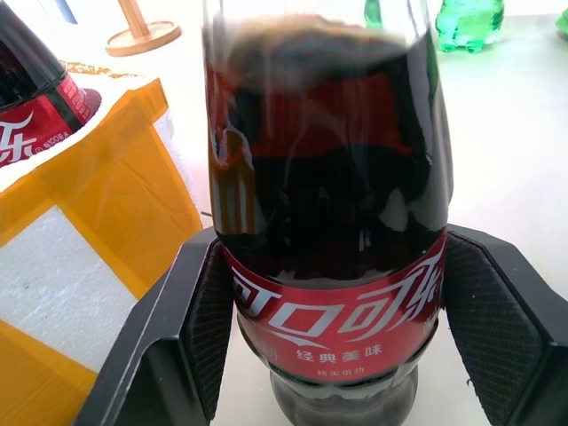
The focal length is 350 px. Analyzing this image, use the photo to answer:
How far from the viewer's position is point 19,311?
10.6 cm

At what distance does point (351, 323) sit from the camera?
0.213 feet

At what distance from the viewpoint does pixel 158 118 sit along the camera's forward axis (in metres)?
0.140

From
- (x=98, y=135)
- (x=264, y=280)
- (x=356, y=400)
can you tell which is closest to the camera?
(x=264, y=280)

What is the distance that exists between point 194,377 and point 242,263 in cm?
2.2

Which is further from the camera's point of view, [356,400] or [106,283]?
[106,283]

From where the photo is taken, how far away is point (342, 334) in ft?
0.216

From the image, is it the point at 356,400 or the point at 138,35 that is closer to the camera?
the point at 356,400

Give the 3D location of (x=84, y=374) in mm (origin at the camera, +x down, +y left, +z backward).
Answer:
(63, 76, -134)

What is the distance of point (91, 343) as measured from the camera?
0.438 ft

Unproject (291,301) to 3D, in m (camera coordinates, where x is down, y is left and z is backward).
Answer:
(0.016, -0.002, -0.065)

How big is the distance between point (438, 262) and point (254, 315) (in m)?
0.038

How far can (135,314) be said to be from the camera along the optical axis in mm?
61

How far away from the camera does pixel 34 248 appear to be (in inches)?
4.16

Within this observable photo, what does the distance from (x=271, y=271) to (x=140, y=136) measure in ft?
0.313

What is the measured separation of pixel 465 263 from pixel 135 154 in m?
0.115

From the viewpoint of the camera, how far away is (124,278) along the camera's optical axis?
0.139 m

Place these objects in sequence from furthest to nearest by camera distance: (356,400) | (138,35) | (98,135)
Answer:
(138,35), (98,135), (356,400)

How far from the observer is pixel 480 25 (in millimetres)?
339

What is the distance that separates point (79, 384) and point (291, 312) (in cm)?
11.5

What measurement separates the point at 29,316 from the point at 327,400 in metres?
0.095

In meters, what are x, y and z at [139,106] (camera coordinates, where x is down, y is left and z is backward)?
(-0.040, 0.053, -0.131)

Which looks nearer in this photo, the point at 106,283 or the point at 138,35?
the point at 106,283
